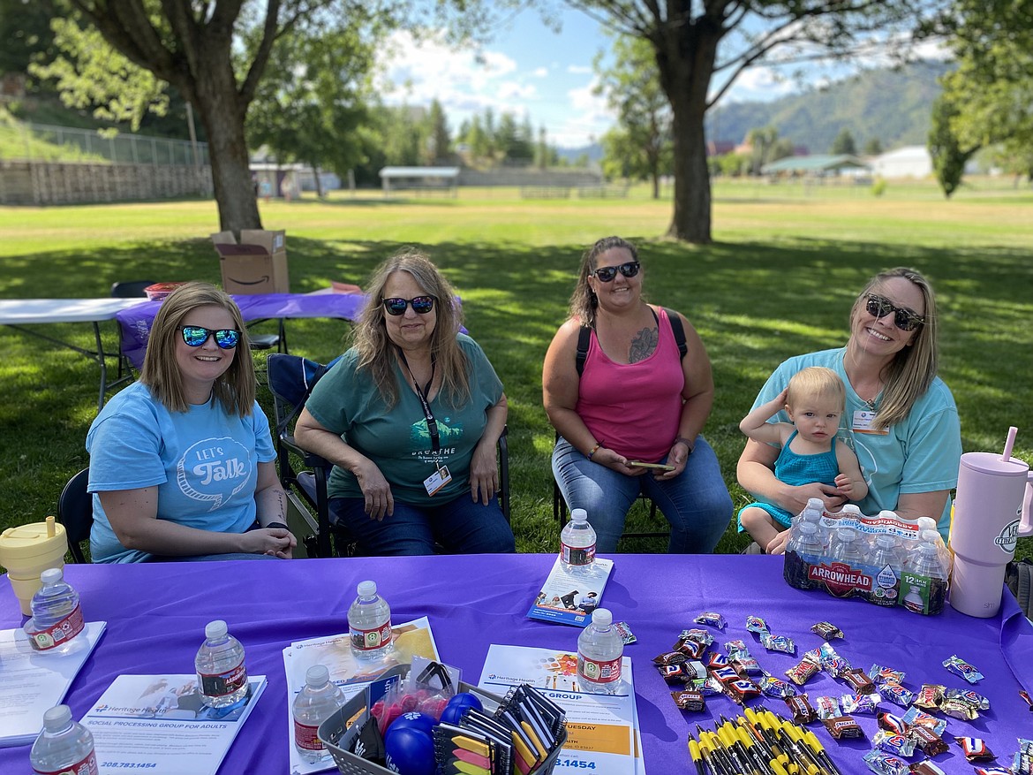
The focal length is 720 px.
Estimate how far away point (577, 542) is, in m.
2.002
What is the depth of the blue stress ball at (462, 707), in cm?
119.2
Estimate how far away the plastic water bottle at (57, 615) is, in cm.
167.0
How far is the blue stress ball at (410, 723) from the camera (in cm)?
118.9
